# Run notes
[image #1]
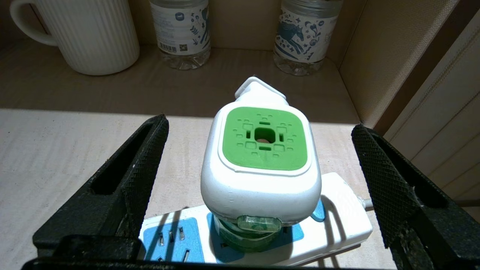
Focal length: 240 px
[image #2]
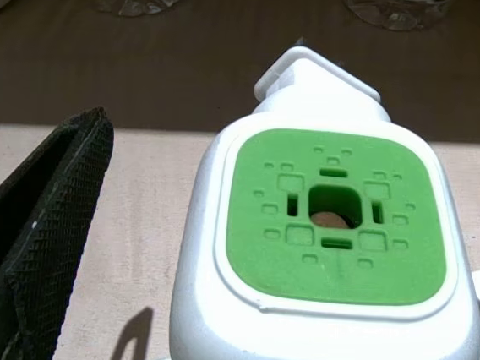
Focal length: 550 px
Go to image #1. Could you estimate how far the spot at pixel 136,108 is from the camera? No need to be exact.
About 28 centimeters from the camera.

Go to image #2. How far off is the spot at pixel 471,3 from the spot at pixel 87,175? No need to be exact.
Approximately 31 centimeters.

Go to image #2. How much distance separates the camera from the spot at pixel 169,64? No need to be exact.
29 centimeters, roughly.

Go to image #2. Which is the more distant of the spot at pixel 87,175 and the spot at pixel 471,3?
The spot at pixel 471,3 is further.

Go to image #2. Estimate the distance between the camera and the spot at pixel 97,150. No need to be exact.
Close to 11 centimeters.

